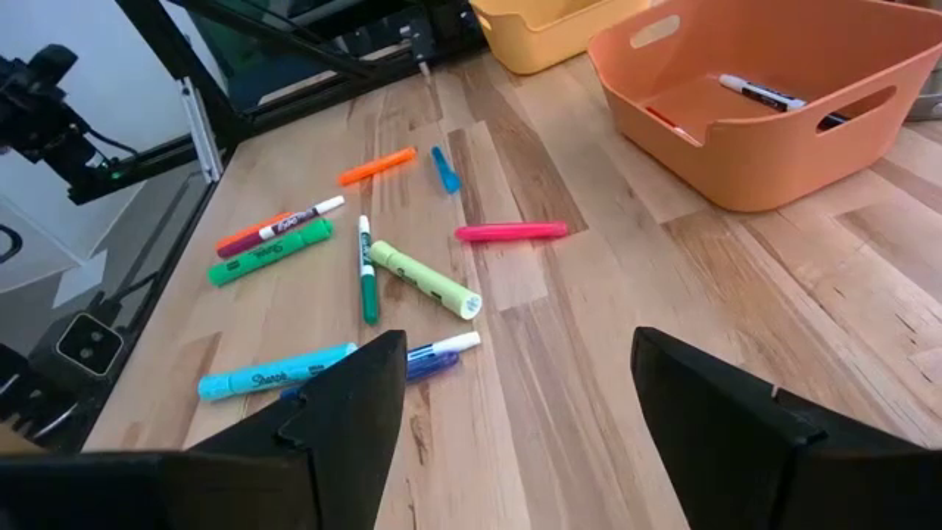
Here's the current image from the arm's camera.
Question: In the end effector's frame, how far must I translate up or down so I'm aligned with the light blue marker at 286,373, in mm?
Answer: down: 125 mm

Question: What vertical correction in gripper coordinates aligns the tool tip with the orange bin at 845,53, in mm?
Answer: up: 78 mm

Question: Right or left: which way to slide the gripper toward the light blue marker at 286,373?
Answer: left

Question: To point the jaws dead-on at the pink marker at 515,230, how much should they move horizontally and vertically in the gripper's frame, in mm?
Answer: right: 16 mm, then down: 47 mm

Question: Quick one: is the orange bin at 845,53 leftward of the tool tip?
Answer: no

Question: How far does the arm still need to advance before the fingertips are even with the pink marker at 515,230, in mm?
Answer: roughly 252 mm

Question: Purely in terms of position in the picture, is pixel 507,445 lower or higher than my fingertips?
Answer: lower

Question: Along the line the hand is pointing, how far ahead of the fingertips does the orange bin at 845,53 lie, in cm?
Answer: roughly 26.3 cm

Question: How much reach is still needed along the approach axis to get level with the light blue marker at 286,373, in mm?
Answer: roughly 179 mm

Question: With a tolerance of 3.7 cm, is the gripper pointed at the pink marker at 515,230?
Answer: no

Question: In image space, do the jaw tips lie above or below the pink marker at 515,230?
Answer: below

